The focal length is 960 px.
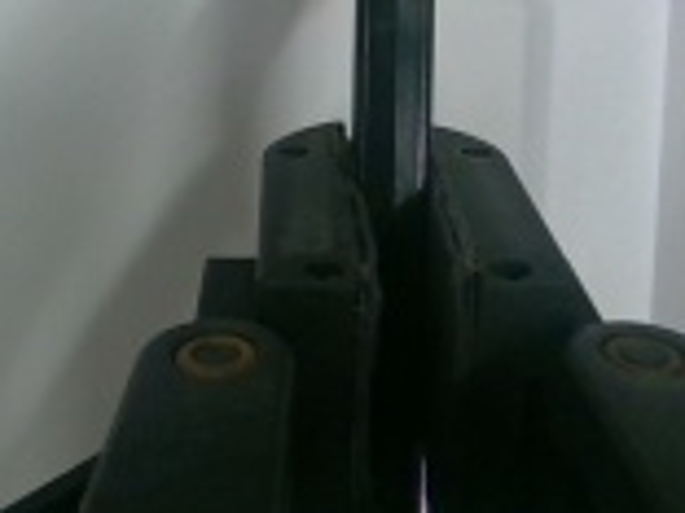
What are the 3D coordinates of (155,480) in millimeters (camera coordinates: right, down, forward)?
(-12, 14, 61)

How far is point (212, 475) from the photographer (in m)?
0.062

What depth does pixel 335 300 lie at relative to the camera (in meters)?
0.079

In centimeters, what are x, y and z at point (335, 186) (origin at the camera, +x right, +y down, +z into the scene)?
(-0.1, -0.7, 9.7)

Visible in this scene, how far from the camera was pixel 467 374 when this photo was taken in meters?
0.080

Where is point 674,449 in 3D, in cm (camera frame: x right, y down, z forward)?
(2.1, 1.2, 6.4)

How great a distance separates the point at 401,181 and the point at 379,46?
0.045ft

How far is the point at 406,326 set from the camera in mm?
94

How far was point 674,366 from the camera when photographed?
0.244ft

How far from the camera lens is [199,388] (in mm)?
70

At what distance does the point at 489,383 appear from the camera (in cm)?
8.0

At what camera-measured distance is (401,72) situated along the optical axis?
0.309 ft

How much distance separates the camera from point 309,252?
84mm
